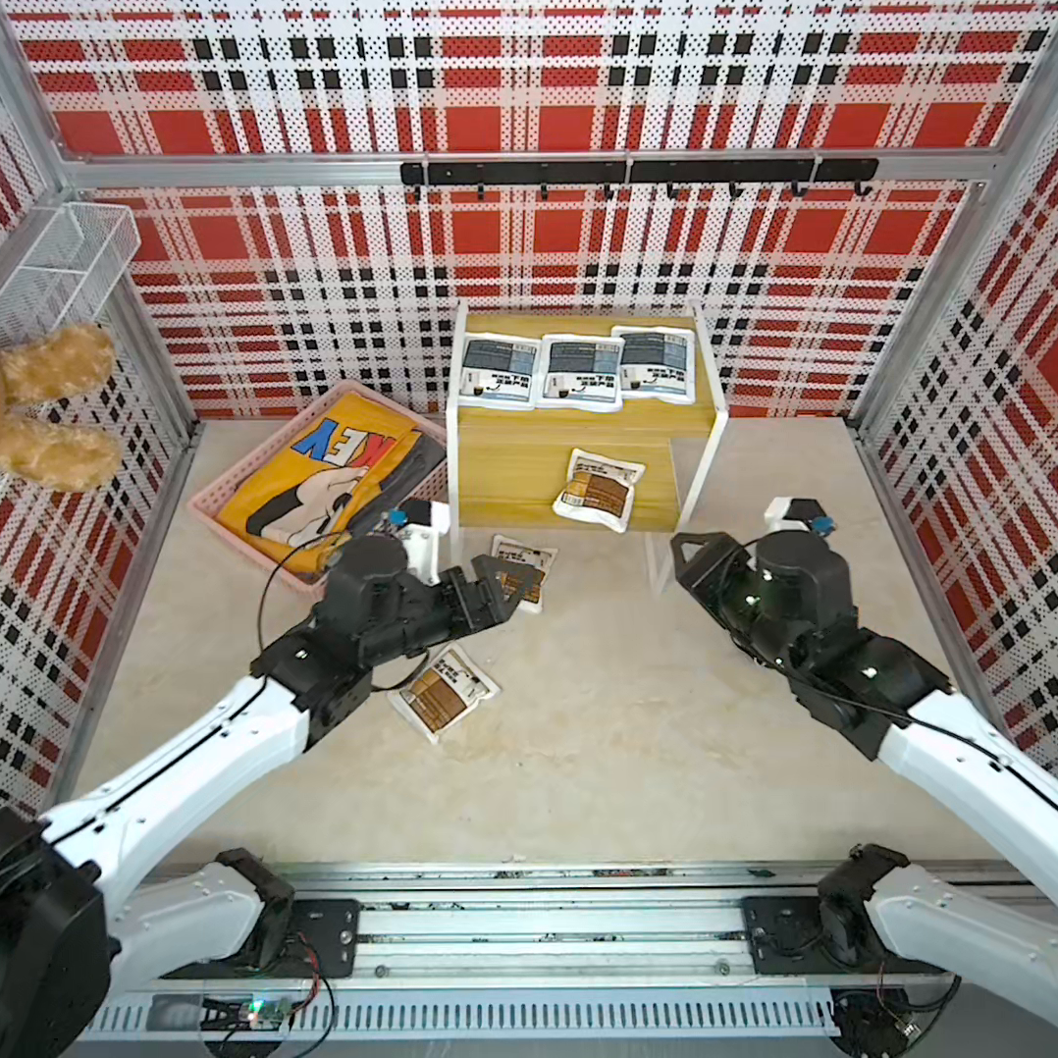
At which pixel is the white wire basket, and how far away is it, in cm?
(68, 261), 90.0 cm
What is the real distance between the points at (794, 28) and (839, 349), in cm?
52.4
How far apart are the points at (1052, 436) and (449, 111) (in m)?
0.830
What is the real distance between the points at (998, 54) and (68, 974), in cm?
121.2
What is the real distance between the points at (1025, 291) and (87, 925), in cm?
114.4
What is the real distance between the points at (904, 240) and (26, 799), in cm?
137.1
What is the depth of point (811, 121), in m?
0.893
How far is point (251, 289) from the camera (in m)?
1.079
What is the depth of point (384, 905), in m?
0.781
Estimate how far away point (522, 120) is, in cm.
88.9
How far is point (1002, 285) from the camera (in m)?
0.952
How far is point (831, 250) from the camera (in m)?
1.039
